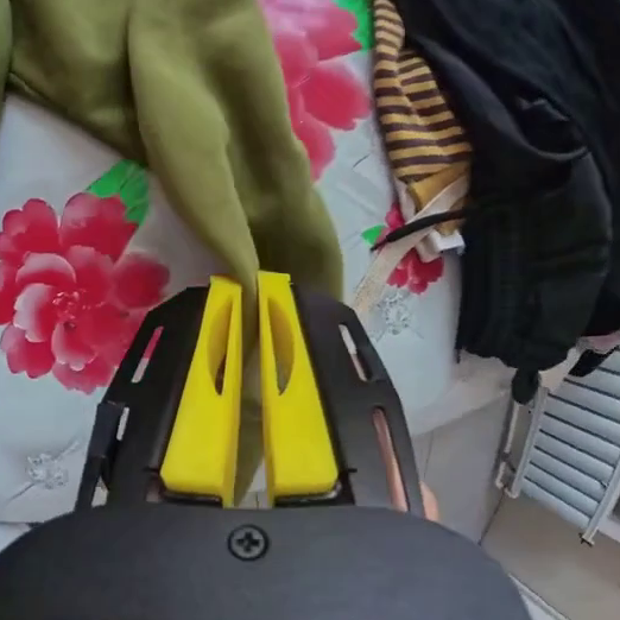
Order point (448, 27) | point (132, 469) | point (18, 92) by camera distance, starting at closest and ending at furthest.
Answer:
point (132, 469) < point (18, 92) < point (448, 27)

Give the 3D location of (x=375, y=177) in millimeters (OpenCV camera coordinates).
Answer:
(50, -94, 229)

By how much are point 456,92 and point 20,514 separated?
458 millimetres

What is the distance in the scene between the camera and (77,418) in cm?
16.7

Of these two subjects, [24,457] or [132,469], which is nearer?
[132,469]

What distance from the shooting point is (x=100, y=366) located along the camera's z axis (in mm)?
170

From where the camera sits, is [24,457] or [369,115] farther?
[369,115]

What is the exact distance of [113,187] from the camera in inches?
6.17

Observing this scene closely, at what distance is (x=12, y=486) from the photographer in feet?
0.494

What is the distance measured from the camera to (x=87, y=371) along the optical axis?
0.167 metres

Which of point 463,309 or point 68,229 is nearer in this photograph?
point 68,229

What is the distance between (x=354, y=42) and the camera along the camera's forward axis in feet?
0.669

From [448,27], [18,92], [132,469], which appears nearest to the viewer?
[132,469]

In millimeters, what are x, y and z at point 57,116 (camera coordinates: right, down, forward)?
(-140, -112, 132)

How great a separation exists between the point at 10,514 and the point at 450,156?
0.432 metres

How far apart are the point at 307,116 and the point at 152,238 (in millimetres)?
130

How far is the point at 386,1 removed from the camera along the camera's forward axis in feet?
0.640

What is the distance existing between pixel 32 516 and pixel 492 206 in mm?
413

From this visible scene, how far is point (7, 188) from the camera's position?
0.420ft

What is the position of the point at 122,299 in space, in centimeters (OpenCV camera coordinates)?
(-10.7, -0.5, 17.1)

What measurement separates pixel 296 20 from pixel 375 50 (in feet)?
0.204

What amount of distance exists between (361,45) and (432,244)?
161 millimetres

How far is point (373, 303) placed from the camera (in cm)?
24.4
